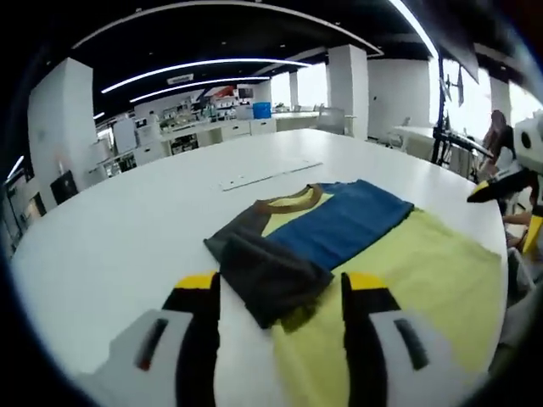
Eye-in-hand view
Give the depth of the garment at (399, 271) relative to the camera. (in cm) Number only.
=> 17.1
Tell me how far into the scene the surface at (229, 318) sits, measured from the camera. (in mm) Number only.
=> 146
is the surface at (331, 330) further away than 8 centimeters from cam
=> Yes.
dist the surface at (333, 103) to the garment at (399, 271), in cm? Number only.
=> 492.1
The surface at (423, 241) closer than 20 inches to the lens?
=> Yes.
